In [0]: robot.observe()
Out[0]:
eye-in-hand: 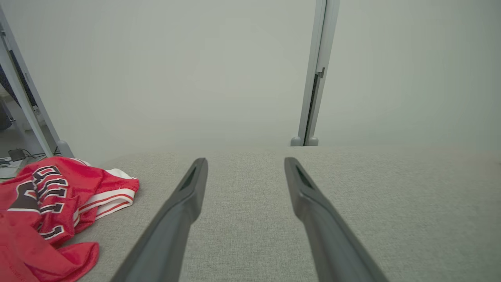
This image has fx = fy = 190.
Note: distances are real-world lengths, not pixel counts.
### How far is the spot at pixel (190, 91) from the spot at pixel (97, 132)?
around 42.1 centimeters

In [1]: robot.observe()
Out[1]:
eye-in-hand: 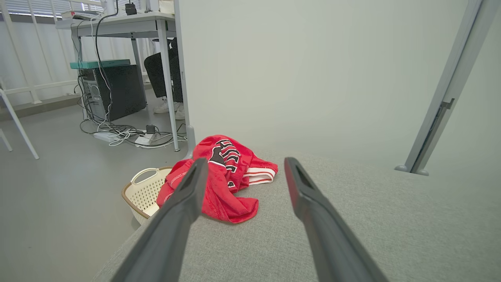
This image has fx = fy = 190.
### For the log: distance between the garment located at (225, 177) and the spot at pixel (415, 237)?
around 28.9 centimeters

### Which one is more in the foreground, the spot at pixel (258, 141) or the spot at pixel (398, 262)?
the spot at pixel (398, 262)

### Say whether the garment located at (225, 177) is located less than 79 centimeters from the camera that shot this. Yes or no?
yes

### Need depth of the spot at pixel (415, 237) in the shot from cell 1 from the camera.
around 25.9 centimeters

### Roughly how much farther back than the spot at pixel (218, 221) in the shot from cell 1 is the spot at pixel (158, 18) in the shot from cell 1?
around 68.8 centimeters

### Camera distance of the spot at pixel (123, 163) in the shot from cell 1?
around 117.8 centimeters

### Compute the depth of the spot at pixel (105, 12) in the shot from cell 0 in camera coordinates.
around 54.8 centimeters

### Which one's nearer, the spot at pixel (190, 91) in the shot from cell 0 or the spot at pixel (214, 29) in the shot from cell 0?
the spot at pixel (214, 29) in the shot from cell 0

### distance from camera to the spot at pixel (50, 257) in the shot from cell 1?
around 62.2 centimeters

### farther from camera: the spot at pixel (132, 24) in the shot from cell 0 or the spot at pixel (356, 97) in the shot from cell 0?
the spot at pixel (356, 97) in the shot from cell 0

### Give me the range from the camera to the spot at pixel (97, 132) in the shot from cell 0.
around 74.2 centimeters

